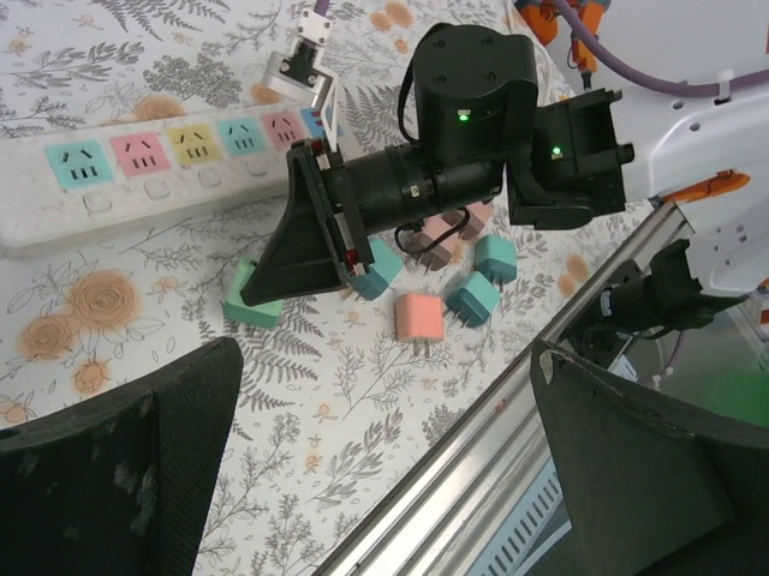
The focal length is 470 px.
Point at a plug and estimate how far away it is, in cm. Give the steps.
Pixel: (474, 300)
Edges: (458, 317), (492, 283)
Apparent span = sqrt((492 - 458)^2 + (317 - 283)^2) = 48 px
True span ≈ 5.1 cm
Distance = focal length * true span / apparent span = 470 * 5.1 / 48 = 49.9 cm
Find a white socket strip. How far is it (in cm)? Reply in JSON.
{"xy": [94, 183], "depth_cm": 33.5}
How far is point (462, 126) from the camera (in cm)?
26.9
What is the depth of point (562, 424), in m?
0.120
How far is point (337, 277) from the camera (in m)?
0.340
